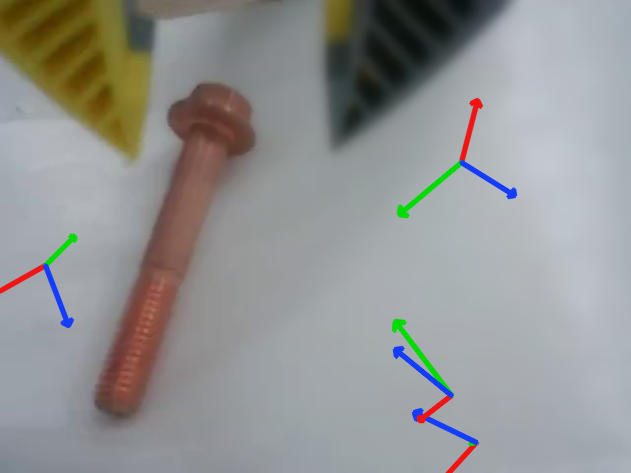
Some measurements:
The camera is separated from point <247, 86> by 18 cm.
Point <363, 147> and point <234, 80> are 6 cm apart.
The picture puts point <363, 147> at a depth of 19 cm.
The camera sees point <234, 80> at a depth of 18 cm.
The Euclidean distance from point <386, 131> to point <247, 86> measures 6 cm.
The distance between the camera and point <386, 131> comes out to 19 cm.
